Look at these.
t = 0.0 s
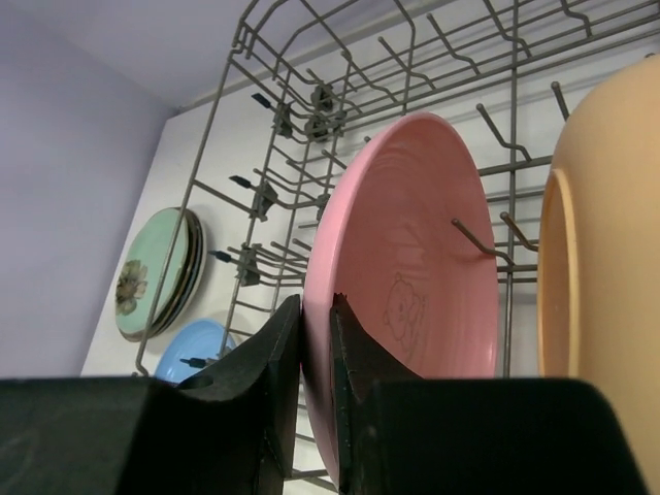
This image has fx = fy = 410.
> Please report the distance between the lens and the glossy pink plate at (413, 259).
0.216 metres
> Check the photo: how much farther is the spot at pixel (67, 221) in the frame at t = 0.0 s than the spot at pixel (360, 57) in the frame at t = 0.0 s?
0.244 metres
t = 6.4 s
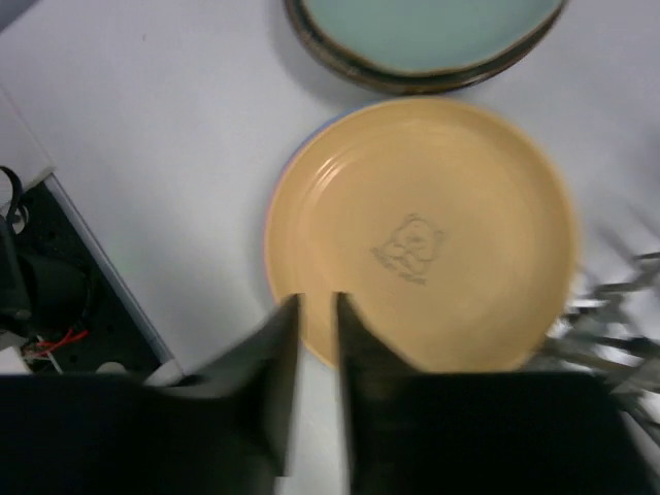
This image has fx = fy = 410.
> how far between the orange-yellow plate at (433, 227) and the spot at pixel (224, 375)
0.242 metres
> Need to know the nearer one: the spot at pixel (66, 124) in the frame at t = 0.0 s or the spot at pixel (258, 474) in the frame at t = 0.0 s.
the spot at pixel (258, 474) in the frame at t = 0.0 s
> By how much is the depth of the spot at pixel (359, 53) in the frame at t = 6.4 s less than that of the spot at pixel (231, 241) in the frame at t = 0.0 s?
0.292 metres
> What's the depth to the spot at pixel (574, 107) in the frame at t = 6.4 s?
0.306 metres
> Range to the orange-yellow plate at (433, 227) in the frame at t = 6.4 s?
0.296 metres
